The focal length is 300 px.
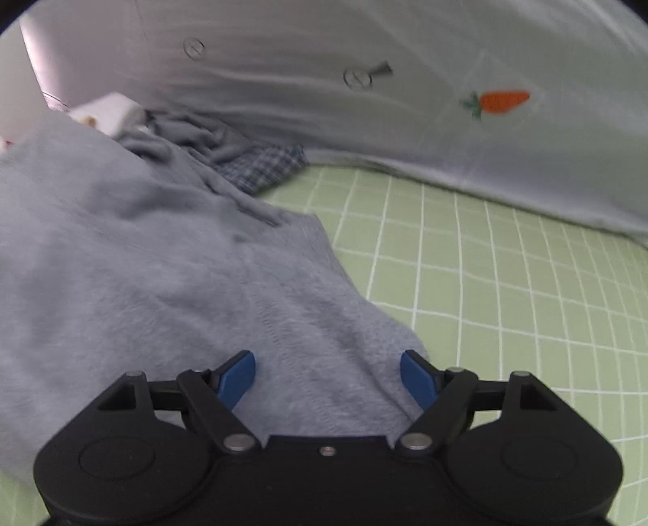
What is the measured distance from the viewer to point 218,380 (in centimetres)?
9.4

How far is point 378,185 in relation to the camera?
0.318 metres

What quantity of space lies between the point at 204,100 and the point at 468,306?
14.30 inches

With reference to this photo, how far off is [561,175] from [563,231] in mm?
69

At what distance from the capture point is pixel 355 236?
0.899 feet

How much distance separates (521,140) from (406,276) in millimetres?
201

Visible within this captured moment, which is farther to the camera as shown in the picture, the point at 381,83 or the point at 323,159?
the point at 323,159

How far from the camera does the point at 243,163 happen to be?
30.0 centimetres

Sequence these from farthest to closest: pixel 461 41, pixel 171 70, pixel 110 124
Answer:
pixel 171 70 → pixel 110 124 → pixel 461 41

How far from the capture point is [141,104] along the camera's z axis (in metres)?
0.308

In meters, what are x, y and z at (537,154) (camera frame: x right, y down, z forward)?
(0.228, -0.141, 0.257)

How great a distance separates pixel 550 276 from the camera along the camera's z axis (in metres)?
0.249

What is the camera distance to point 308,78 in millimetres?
255

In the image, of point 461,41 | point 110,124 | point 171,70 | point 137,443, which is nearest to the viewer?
point 137,443

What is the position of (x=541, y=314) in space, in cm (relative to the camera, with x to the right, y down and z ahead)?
(18.9, 3.0, 22.5)

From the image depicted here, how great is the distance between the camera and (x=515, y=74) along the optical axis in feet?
0.628

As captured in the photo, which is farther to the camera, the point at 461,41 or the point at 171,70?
the point at 171,70

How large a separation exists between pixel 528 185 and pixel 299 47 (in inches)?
11.54

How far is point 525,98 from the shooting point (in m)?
0.208

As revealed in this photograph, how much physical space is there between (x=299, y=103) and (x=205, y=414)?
31.1cm

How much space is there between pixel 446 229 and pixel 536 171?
0.144m

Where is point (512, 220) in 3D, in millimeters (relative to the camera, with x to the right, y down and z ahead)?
(204, -69, 294)

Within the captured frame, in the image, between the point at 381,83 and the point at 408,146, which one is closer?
the point at 381,83
